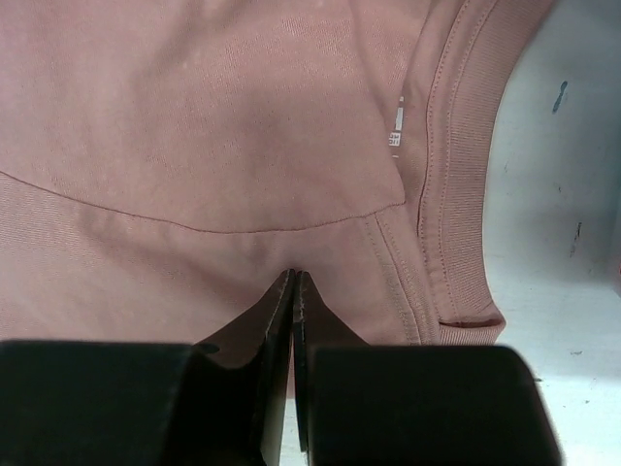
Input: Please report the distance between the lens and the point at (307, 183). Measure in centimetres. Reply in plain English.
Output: The distance from the camera to the point at (307, 183) is 15 centimetres.
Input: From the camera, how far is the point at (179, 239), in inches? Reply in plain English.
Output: Seen from the camera, the point at (179, 239) lies at a depth of 6 inches.
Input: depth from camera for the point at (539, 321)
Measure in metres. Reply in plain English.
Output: The point at (539, 321) appears at a camera distance of 0.17 metres.
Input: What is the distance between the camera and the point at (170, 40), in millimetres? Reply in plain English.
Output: The point at (170, 40) has a depth from the camera of 139 millimetres.
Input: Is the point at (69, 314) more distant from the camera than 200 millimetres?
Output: no
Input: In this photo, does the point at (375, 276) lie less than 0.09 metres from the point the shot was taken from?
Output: no
